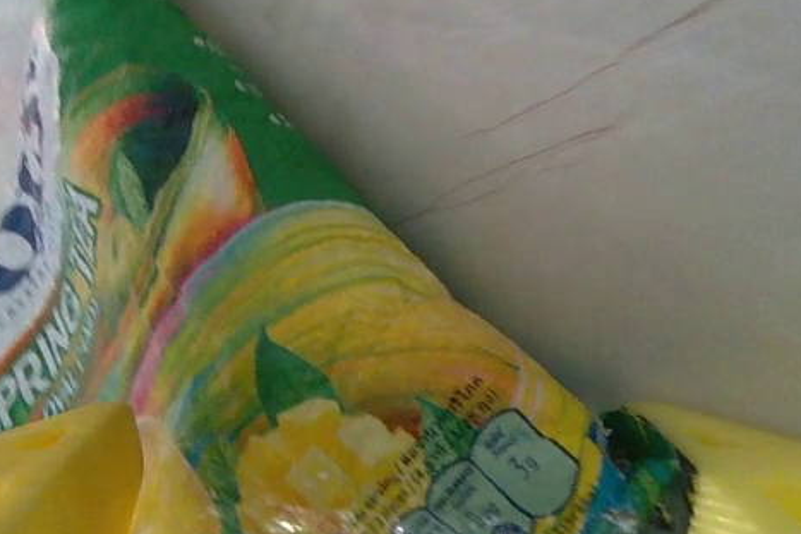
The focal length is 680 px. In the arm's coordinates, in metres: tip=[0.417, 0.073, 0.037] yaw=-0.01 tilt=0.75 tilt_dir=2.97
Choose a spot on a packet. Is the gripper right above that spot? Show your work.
Packet: pixel (187, 268)
Spot straight below the gripper: (374, 438)
Gap right in the image ~ -0.024 m
Gap up in the image ~ 0.022 m
Image right, in the arm's axes = (cos(yaw), sin(yaw)) = (cos(-0.01), sin(-0.01)) = (1.000, -0.010)
Image up, in the arm's axes = (-sin(yaw), cos(yaw)) = (0.010, 1.000)
Move = gap right * image right + gap up * image up = -0.024 * (1.000, -0.010) + 0.022 * (0.010, 1.000) = (-0.024, 0.022) m
New position = tip + move = (0.417, 0.073) + (-0.024, 0.022) = (0.393, 0.095) m
Distance to move = sqrt((-0.024)**2 + 0.022**2) = 0.033 m
Lined up (within 0.02 m)? 0.033 >= 0.02, so no
